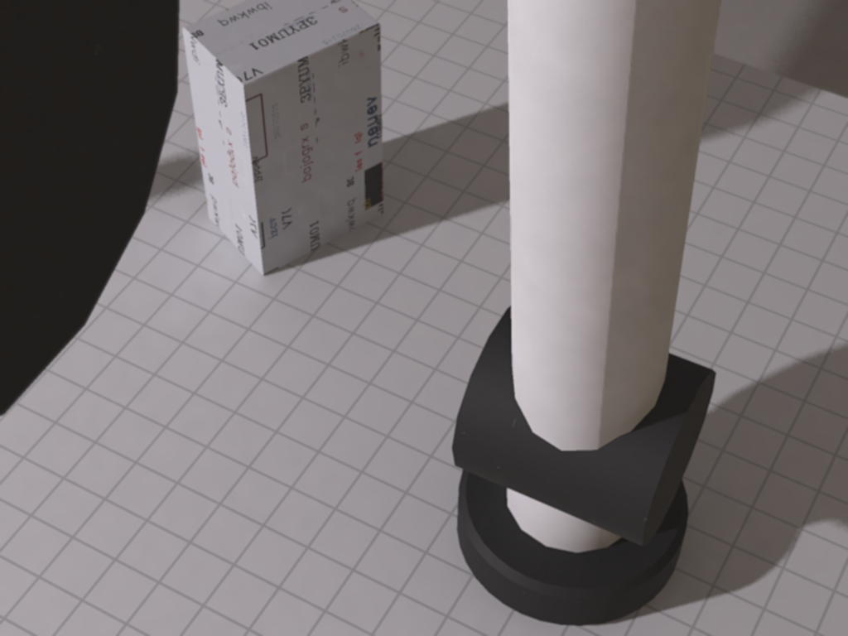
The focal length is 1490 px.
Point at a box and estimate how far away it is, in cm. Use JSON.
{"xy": [287, 122], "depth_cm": 87.4}
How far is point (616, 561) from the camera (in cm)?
77.2
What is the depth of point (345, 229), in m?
0.97
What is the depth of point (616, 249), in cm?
57.1
